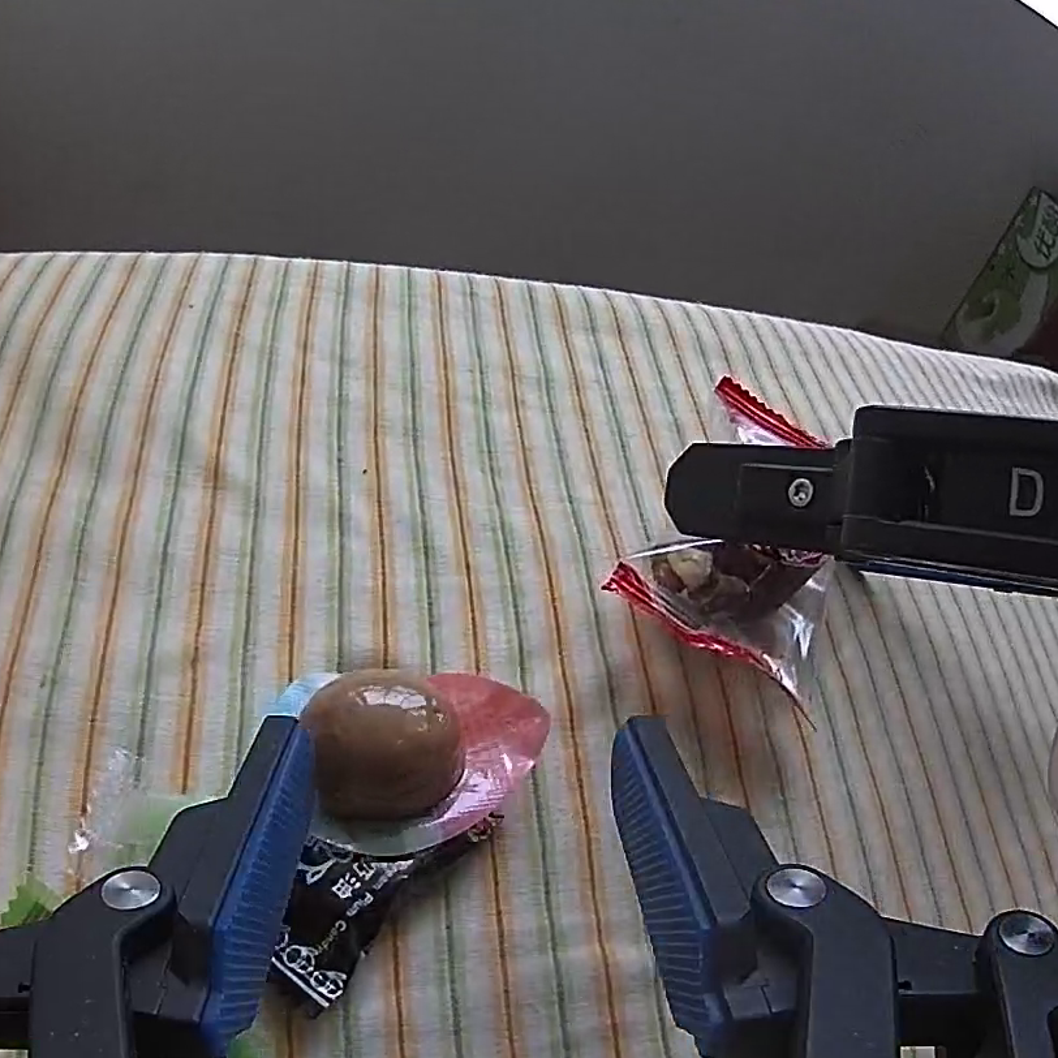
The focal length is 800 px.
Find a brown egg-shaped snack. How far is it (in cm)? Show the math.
Location: (387, 743)
Edges: (369, 671), (402, 820)
Size in the image = √((402 - 369)² + (820 - 671)²) = 153 px
Real size ≈ 2.5 cm
Depth = focal length · real size / size in the image = 800 · 2.5 / 153 = 13.1 cm
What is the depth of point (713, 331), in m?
0.255
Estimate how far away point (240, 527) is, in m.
0.167
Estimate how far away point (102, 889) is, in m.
0.076
